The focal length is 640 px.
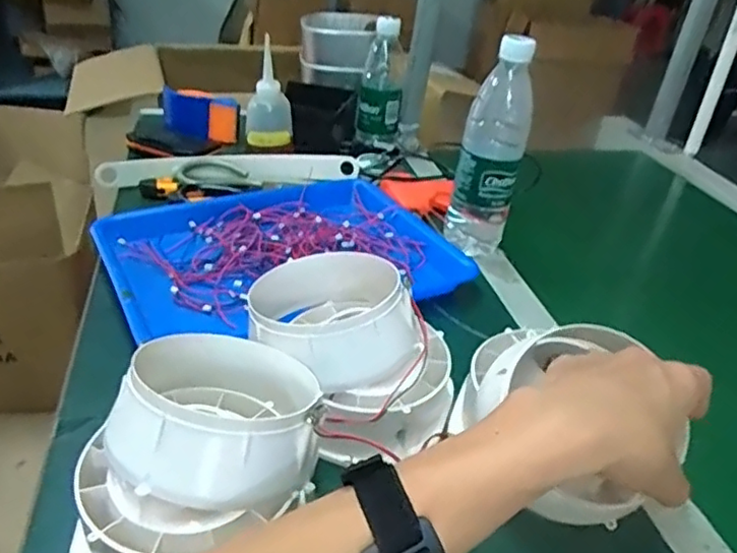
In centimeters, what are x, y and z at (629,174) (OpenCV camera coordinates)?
(44.6, -17.5, 111.9)

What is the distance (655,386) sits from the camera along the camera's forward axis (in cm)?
33.2

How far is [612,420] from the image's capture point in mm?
302

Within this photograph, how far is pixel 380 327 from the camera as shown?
1.461 feet

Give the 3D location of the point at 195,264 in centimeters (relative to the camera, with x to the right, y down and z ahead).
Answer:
(-17.2, -1.2, 62.8)

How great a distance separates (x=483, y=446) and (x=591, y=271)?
962 mm

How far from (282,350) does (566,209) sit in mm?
857

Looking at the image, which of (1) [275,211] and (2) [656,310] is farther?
(2) [656,310]

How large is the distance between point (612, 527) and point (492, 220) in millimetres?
338

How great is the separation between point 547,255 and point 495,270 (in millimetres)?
538

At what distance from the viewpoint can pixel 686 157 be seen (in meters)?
1.065

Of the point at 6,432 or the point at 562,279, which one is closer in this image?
the point at 562,279

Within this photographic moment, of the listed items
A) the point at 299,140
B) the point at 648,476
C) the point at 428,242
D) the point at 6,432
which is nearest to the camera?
the point at 648,476

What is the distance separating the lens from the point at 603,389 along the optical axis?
0.321 meters

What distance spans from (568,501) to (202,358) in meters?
0.252

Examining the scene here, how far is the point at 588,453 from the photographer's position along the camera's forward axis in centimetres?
29.6

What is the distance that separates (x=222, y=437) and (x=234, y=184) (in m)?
0.469

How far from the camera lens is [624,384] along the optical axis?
0.325 meters

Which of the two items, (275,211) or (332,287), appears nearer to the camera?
(332,287)

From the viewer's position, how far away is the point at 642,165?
110.8 centimetres

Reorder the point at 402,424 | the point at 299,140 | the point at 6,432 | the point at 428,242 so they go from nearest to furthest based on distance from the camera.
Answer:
the point at 402,424, the point at 428,242, the point at 299,140, the point at 6,432

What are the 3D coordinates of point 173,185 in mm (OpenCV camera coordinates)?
(-231, -108, 746)

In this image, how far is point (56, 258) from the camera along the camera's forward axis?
1.274 m
